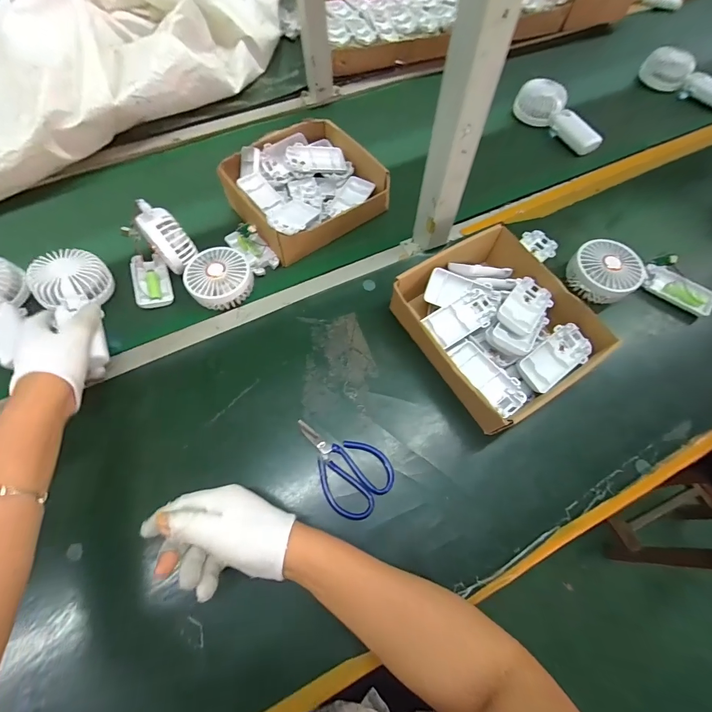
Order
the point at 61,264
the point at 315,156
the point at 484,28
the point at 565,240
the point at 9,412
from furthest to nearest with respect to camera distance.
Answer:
the point at 315,156, the point at 565,240, the point at 61,264, the point at 9,412, the point at 484,28

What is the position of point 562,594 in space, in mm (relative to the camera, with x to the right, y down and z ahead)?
(561, 646, 951)

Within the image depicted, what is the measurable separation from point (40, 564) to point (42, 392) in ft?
0.64

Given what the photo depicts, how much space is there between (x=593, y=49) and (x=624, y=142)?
30.1 centimetres

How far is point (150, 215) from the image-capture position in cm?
45.8

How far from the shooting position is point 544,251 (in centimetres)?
51.6

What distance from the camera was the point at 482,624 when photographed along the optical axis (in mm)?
316

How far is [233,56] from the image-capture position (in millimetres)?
694

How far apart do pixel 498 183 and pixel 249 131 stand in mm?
485

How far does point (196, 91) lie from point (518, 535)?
877mm

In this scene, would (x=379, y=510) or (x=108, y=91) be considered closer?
(x=379, y=510)

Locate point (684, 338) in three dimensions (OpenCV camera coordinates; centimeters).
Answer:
(43.7, -2.3, 46.6)

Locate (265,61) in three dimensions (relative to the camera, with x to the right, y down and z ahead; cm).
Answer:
(-19.3, -63.1, 74.9)

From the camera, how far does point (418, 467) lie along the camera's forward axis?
0.41 meters

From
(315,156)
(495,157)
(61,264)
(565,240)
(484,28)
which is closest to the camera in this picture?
(484,28)

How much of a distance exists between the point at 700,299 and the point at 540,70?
23.59 inches

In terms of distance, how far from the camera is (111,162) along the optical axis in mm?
645

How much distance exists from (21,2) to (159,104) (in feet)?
0.75

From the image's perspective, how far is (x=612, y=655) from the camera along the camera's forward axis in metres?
0.90

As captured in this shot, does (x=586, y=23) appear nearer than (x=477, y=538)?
No

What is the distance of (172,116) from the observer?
2.176 feet

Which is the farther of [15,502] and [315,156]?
[315,156]

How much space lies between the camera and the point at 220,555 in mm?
301
